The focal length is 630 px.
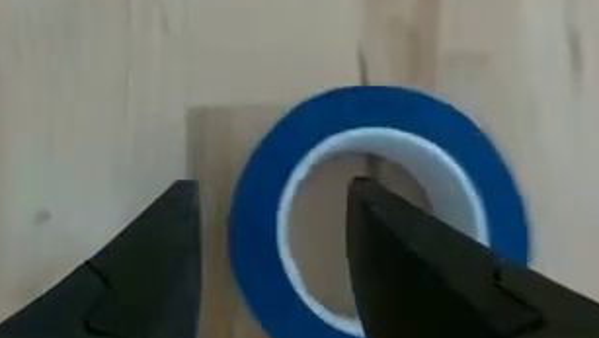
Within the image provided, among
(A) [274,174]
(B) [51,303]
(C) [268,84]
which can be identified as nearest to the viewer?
(B) [51,303]

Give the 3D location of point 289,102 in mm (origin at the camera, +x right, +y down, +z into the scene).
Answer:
(-3, -17, 158)

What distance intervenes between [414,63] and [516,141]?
0.103 ft

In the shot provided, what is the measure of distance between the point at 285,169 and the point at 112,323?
0.262 feet

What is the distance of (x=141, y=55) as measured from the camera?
0.154 meters

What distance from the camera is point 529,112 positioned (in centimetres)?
16.6

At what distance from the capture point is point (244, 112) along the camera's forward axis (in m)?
0.156

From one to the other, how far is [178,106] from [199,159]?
14 mm

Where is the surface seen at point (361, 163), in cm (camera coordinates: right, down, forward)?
(1.5, -0.2, 15.8)

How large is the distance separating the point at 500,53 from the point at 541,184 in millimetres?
34

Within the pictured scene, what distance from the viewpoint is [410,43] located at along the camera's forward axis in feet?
0.539

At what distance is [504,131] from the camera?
0.165 metres

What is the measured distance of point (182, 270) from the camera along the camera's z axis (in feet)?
0.260

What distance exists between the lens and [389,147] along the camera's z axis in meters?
0.150

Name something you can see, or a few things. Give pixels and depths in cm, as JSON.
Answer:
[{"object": "blue tape roll", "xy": [270, 215], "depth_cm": 13.5}]

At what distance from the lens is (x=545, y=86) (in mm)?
168

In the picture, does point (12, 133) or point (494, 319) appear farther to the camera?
point (12, 133)

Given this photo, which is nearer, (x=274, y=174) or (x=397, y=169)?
(x=274, y=174)
